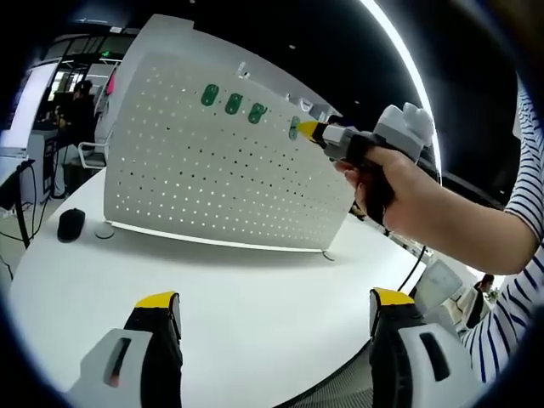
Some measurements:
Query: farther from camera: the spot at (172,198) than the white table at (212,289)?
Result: Yes.
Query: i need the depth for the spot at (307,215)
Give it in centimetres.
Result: 52.5
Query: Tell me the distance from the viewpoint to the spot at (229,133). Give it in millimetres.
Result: 327
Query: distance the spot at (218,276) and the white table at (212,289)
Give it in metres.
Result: 0.040
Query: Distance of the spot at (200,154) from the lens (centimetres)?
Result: 32.1
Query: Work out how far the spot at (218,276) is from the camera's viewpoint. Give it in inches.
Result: 12.8
